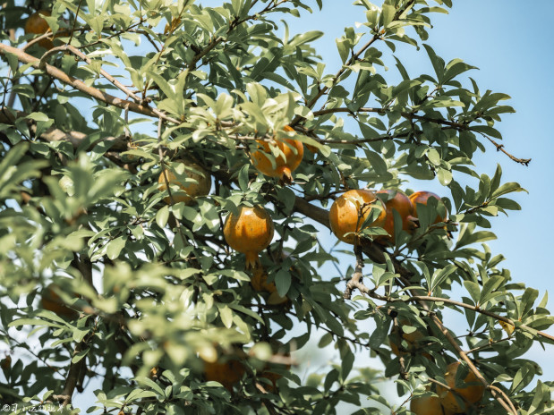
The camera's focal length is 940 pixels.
How far is the spot at x=249, y=235 from me, looking through this camera? Roughly is fine.
=> 1.4 m
Find the distance between the ripe pomegranate near x=249, y=232 and the camera. Roughly is fine.
=> 1.4 m
please estimate depth for the spot at x=384, y=93
Roughly is fine.
=> 1.4 m
The spot at x=471, y=232 or the spot at x=18, y=270, farther from camera?
=> The spot at x=471, y=232
How far is the ripe pomegranate near x=249, y=232 from the spot at x=471, y=232? Roughly is fine.
=> 0.4 m
How far off is the spot at x=249, y=235 from the spot at x=18, y=270? Roughly is fine.
=> 0.5 m
